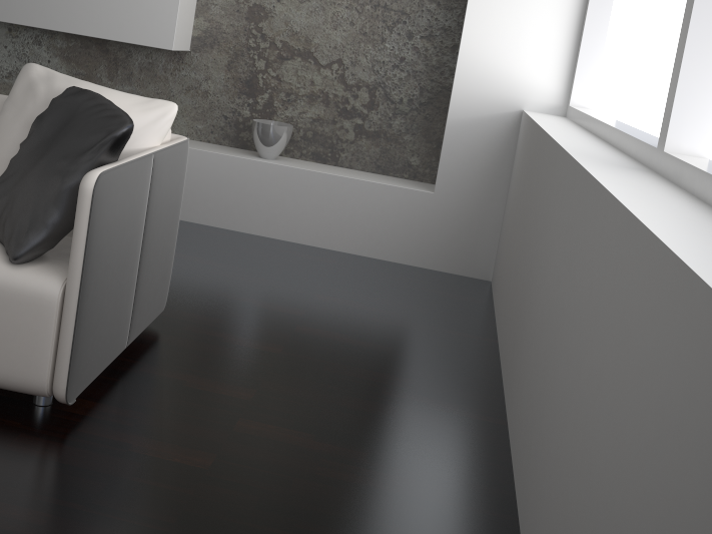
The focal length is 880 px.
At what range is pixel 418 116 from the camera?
15.2 feet

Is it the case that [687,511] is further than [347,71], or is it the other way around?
[347,71]

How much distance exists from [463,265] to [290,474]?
2371 mm

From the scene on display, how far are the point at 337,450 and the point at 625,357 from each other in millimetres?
1191

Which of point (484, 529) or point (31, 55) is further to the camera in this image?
point (31, 55)

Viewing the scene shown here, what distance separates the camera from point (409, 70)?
4568 millimetres

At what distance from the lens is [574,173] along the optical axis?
225 cm

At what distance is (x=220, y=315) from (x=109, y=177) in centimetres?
118

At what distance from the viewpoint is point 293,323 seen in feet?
11.1

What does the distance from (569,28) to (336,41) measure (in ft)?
3.96

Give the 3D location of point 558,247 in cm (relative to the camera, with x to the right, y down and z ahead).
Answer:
(53, -5, 233)

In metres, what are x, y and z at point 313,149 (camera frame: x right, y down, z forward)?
(-0.23, -0.63, 4.73)

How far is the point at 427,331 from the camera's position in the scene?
11.7 ft

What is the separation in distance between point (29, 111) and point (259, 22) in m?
2.17

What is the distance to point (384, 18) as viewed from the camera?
4521mm

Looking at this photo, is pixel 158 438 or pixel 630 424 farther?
pixel 158 438

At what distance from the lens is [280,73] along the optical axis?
4.65 meters

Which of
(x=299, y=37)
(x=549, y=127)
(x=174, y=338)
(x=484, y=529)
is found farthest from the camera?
(x=299, y=37)

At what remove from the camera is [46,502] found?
6.49ft

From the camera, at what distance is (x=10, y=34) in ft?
15.7

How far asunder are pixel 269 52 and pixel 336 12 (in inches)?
16.7

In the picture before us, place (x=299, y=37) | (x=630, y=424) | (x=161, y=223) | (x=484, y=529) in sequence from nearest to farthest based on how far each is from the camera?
(x=630, y=424) < (x=484, y=529) < (x=161, y=223) < (x=299, y=37)

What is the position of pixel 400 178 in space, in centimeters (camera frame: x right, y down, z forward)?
(24, -47, 469)
